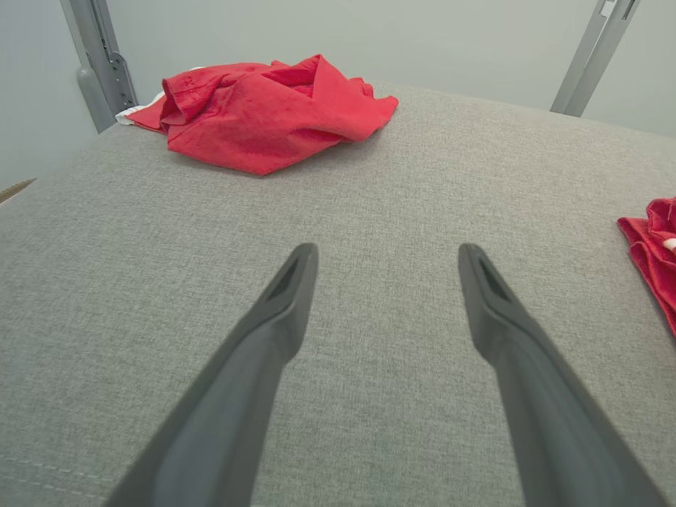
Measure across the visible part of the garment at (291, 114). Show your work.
Actual span ≈ 23.5 cm
Opposite edges: (148, 129), (397, 104)
Span in pixels = √((397 - 148)² + (129 - 104)²) = 250 px
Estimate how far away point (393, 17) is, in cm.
68.4
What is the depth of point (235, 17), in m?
0.707
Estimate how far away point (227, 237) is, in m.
0.218
